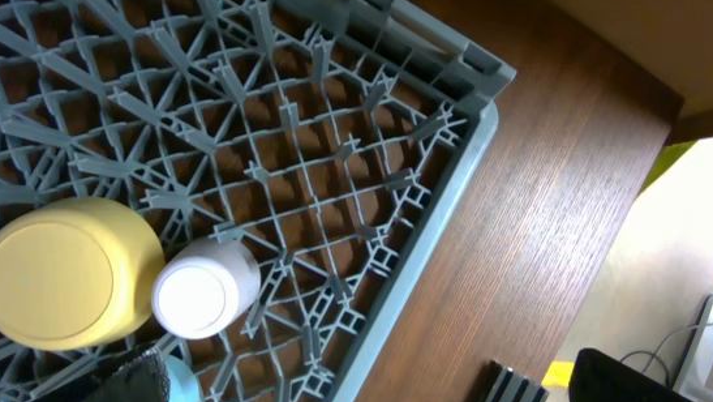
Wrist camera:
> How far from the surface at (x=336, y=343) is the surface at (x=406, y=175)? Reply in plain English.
17 centimeters or so.
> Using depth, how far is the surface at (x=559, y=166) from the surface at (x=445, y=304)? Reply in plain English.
It's about 19 centimeters.
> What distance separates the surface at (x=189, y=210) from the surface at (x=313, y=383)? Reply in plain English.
My estimate is 19 centimeters.
